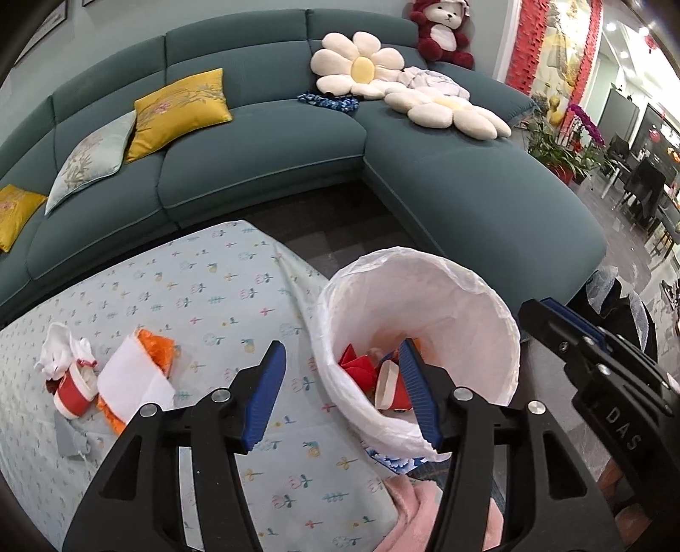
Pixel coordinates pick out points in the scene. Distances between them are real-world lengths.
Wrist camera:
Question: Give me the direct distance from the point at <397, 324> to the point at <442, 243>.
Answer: 24.9 centimetres

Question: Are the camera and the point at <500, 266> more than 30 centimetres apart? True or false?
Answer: True

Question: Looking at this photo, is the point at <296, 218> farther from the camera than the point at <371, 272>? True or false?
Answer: True

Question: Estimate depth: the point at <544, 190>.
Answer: 60.8 centimetres

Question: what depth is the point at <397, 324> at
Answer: 45.5 centimetres

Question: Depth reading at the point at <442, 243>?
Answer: 58.2 centimetres

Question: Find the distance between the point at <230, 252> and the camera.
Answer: 36.6 centimetres

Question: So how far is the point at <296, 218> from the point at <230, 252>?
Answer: 72.2 centimetres

